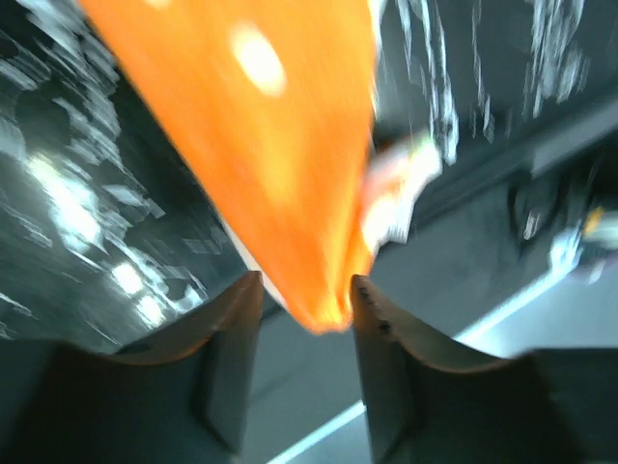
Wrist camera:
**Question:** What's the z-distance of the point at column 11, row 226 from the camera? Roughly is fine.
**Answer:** About 8 inches from the camera.

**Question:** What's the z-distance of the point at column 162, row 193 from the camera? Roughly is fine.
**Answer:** About 8 inches from the camera.

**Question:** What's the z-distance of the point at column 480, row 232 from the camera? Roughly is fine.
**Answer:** About 12 inches from the camera.

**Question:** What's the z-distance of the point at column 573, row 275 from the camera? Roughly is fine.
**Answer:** About 15 inches from the camera.

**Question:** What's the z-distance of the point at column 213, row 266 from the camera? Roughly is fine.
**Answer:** About 9 inches from the camera.

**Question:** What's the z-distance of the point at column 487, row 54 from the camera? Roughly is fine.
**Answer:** About 10 inches from the camera.

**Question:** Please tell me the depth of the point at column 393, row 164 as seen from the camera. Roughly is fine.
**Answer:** 9 inches.

